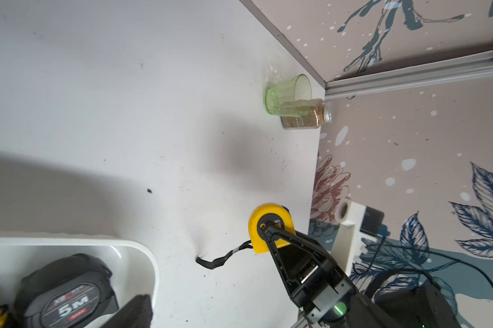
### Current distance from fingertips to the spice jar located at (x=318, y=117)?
About 421 mm from the spice jar located at (x=318, y=117).

